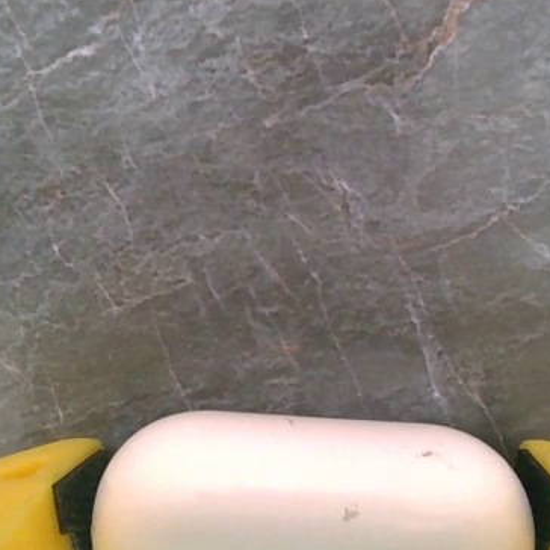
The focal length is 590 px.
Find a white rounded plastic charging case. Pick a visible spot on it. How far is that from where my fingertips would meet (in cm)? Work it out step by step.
Where the fingertips would meet: pixel (310, 468), depth ≈ 9.3 cm
White rounded plastic charging case: pixel (230, 511), depth ≈ 7.7 cm
Forward = object depth − fingertip depth = 7.7 − 9.3 = -1.6 cm
Right of the fingertips ≈ -1.1 cm
Down from the fingertips ≈ 0.0 cm
Total distance = √(forward² + right² + down²) = √((-1.6)² + (-1.1)² + 0.0²) = 1.9 cm
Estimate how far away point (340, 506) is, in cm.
7.8
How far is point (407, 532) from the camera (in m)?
0.077
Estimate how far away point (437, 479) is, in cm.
7.9
